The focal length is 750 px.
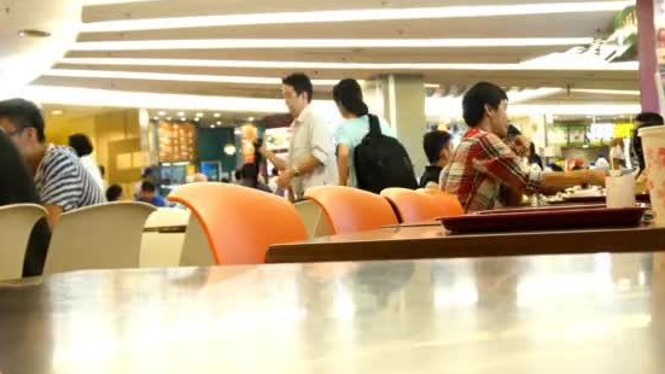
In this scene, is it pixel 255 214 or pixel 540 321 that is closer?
pixel 540 321

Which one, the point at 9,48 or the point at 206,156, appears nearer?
the point at 9,48

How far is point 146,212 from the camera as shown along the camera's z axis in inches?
98.3

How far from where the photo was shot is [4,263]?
209 centimetres

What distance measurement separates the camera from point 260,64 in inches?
417

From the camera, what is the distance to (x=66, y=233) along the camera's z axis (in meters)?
2.35

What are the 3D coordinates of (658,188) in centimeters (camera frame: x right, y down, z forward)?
(47, 0, 108)

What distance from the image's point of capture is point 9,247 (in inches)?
82.7

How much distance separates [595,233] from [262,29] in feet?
25.9

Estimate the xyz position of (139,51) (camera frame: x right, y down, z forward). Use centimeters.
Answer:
(-244, -172, 946)

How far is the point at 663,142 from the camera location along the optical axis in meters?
1.08

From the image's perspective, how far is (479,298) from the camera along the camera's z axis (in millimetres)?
425

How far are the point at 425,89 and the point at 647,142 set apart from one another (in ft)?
41.2

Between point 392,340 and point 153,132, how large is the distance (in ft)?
52.1

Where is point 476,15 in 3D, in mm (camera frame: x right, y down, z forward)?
(1594, -1908, 8301)

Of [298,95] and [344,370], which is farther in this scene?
[298,95]

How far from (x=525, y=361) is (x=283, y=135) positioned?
1072 centimetres

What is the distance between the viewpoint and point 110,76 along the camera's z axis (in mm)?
11510

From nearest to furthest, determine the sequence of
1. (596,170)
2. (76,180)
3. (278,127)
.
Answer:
(596,170), (76,180), (278,127)

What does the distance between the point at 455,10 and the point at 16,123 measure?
19.7 ft

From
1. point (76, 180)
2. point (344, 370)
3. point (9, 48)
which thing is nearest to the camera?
point (344, 370)

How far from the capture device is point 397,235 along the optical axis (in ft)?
3.53

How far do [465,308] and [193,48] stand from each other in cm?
939
